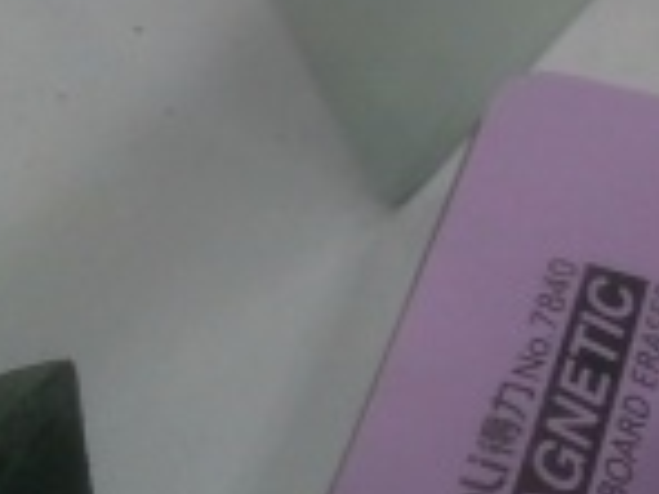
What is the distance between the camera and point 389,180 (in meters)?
0.168

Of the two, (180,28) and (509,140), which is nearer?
(509,140)

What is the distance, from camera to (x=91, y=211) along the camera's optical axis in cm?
17.8

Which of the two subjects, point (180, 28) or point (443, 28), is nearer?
point (443, 28)

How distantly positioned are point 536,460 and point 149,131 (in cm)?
10.3

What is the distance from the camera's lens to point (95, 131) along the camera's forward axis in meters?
0.187

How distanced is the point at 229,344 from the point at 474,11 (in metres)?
0.071

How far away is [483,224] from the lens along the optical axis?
0.136 meters

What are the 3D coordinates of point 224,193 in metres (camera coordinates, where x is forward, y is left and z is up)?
(0.177, 0.018, 0.009)

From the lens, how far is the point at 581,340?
12.5 cm

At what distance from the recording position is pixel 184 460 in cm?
15.0

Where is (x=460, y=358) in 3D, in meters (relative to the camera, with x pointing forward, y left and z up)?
(0.125, -0.017, -0.015)

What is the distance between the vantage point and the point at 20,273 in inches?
6.78

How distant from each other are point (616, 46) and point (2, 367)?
126mm

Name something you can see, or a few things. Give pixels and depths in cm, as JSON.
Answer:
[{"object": "eraser", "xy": [554, 482], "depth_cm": 11.5}]

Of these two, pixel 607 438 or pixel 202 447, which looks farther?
pixel 202 447

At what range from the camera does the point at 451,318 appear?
12.8 centimetres
